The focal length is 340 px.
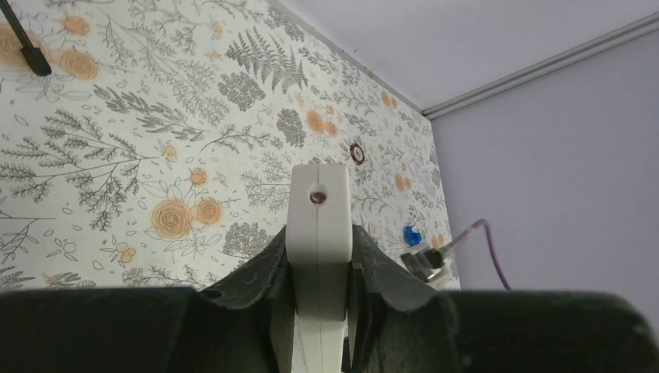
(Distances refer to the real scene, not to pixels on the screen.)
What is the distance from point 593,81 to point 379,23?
0.514m

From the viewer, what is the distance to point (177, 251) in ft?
1.057

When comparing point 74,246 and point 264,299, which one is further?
point 74,246

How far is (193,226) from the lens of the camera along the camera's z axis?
34.1cm

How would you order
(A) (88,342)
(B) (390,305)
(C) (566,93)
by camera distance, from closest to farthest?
(A) (88,342), (B) (390,305), (C) (566,93)

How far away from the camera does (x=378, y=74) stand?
0.797 metres

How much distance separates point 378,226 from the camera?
61.0 cm

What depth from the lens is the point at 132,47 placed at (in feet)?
1.109

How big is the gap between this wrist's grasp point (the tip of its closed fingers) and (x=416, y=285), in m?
0.072

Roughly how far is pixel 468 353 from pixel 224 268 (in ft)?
1.158

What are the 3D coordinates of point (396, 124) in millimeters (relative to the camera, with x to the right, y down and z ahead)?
(153, -153, 781)

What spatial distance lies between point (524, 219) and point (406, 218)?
0.320 m

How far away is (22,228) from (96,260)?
0.053m

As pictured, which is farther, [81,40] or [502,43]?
[502,43]

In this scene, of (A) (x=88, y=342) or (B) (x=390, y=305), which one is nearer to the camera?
(A) (x=88, y=342)

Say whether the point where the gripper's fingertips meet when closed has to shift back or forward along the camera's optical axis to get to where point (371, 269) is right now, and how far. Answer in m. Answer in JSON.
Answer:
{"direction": "back", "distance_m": 0.056}

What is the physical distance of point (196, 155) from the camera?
0.364m

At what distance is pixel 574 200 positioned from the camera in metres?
0.732

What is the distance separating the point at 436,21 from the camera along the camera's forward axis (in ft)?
2.114

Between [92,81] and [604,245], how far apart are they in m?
0.901

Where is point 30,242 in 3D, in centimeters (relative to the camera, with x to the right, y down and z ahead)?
(-22.0, 3.9, 24.2)

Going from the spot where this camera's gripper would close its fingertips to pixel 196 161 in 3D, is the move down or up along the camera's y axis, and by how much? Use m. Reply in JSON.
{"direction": "up", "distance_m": 0.050}

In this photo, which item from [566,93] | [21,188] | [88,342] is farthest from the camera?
[566,93]

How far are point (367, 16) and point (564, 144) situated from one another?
1.763 ft

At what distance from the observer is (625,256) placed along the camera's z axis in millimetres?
662

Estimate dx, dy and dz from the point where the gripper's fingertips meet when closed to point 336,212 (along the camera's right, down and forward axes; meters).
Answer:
(0.004, -0.012, -0.045)

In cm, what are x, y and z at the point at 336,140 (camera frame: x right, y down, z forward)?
(0.9, -8.6, 57.7)
